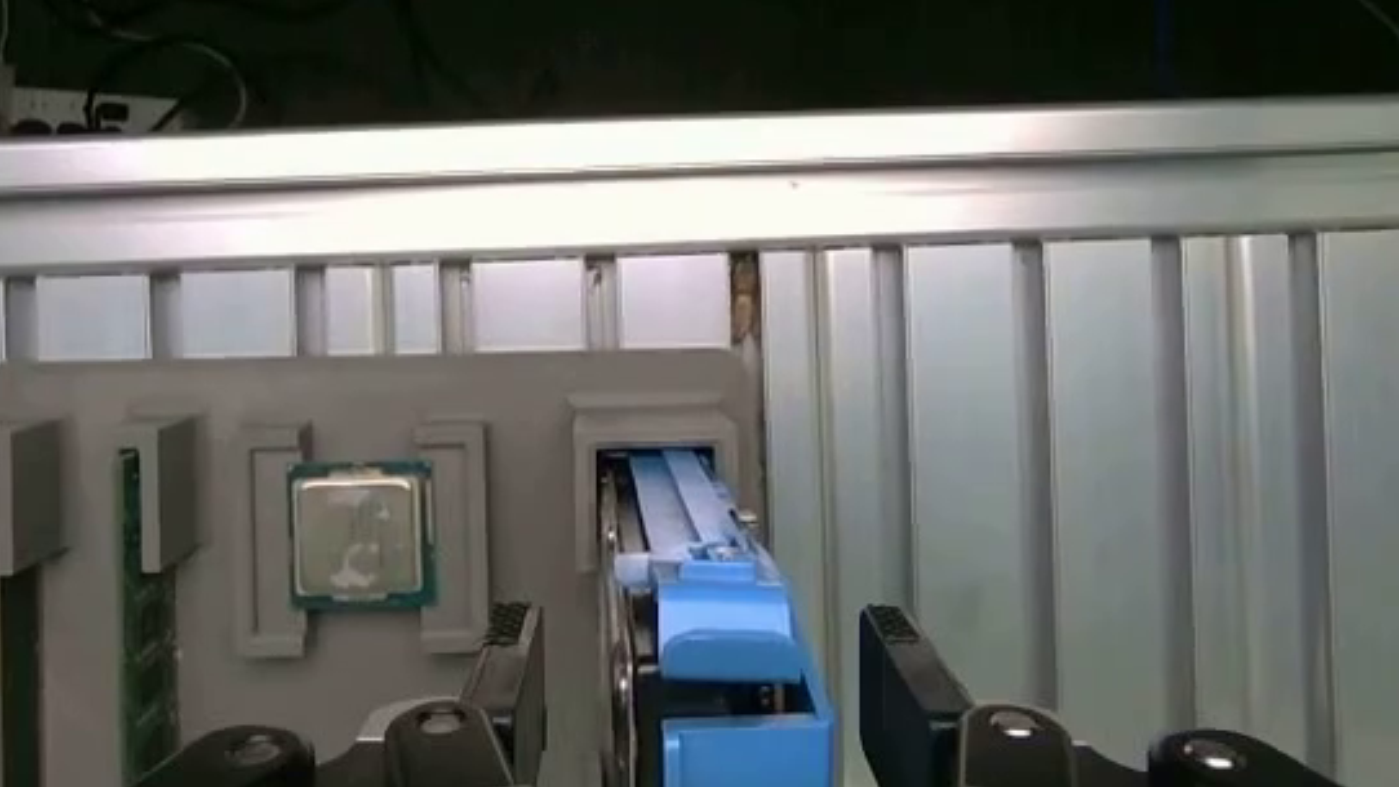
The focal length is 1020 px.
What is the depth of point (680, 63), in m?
1.105
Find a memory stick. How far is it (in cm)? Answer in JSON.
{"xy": [145, 646], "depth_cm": 25.2}
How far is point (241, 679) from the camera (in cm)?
27.0
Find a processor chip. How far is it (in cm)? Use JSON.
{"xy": [360, 535], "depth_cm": 25.9}
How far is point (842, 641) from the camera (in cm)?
28.0
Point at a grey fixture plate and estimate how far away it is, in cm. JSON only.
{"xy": [509, 393], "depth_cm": 27.3}
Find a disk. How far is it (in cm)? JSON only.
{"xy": [713, 646], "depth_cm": 12.3}
